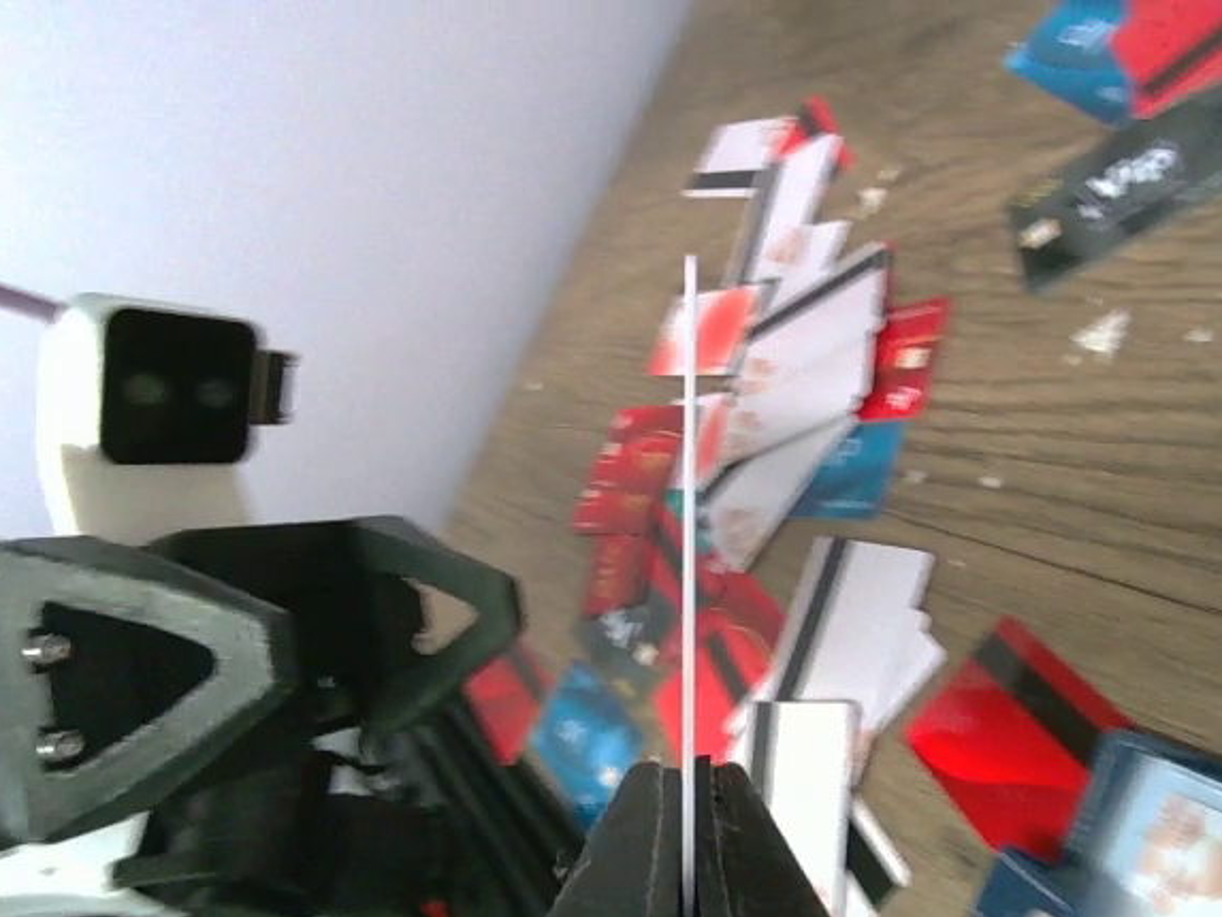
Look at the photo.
(1) Which way should the wrist camera pan, right or left, to bring the red credit card near (x=1009, y=734) to the middle of the image?
a. right
b. left
Solution: a
(2) Using top-left origin pixel coordinates, which of the red credit card near (x=1009, y=734) or the white VIP card near (x=792, y=186) has the minimum vertical coordinate?
a. the white VIP card
b. the red credit card
Solution: a
(3) If the robot must leave behind whichever item appears nearer the bottom of the photo, which of the red credit card near (x=1009, y=734) or the white VIP card near (x=792, y=186) does it take?
a. the white VIP card
b. the red credit card
Solution: a
(4) Does moving the white VIP card near (x=792, y=186) a short way to the right in the image take it farther from the red credit card near (x=1009, y=734)?
a. yes
b. no
Solution: b
(5) After trading the spots of the dark card near (x=1167, y=165) and the white VIP card near (x=792, y=186), which way would the dark card near (x=1167, y=165) have moved in the picture, left or right?
a. left
b. right
Solution: a
